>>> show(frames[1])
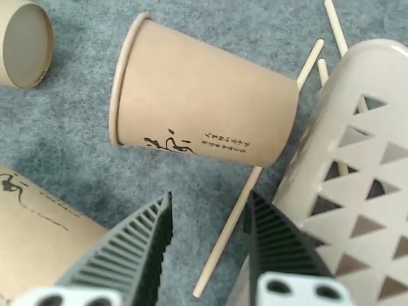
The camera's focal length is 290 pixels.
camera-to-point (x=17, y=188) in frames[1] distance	13.9 centimetres
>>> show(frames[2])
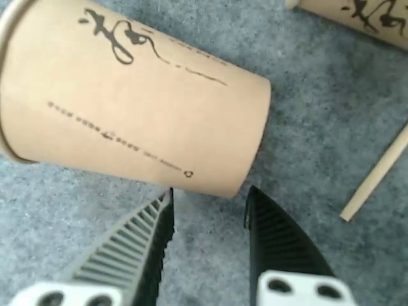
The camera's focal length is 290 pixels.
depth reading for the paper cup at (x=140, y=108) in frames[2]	9.5 centimetres
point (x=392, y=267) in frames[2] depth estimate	14.6 centimetres
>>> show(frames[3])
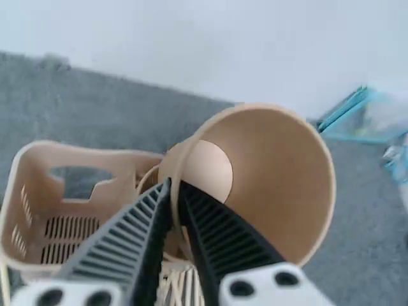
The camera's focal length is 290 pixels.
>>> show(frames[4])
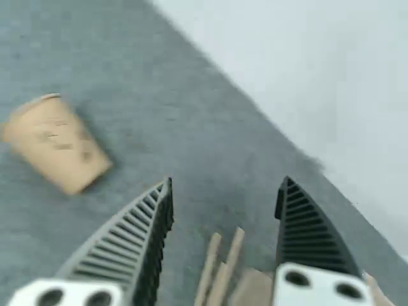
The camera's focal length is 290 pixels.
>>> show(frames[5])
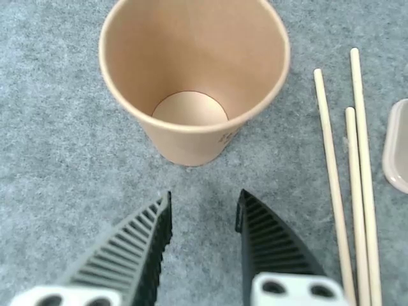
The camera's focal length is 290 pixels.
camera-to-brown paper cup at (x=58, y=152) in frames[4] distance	27.9 centimetres
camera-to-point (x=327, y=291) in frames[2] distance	7.4 centimetres
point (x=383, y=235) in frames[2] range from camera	14.6 centimetres
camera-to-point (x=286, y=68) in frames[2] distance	15.0 centimetres
